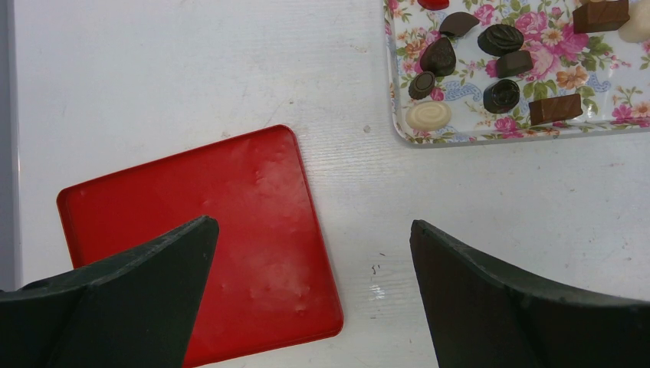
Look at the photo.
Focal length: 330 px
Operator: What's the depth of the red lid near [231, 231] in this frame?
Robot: Depth: 320 millimeters.
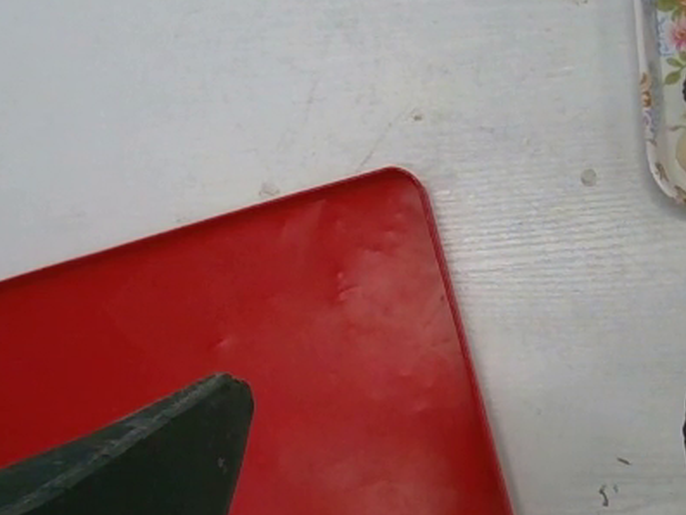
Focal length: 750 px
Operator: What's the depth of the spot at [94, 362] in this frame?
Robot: Depth: 353 millimeters.
